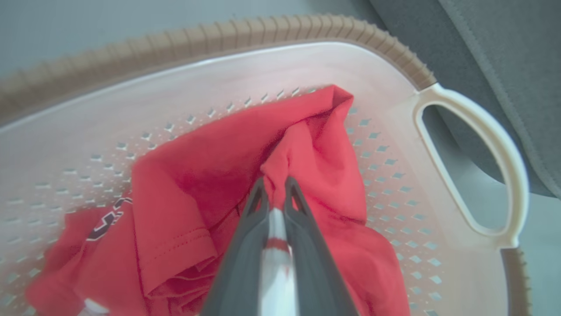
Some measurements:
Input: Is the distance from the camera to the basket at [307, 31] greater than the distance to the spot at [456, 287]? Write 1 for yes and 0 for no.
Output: 0
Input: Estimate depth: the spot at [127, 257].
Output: 11.3 centimeters, roughly.
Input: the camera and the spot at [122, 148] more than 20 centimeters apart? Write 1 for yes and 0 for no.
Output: 0
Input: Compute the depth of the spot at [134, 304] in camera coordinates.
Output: Maybe 10.7 centimeters.
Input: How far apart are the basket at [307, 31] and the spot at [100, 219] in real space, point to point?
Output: Looks like 17.0 centimeters.
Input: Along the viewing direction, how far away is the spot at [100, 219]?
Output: The depth is 13.7 centimeters.
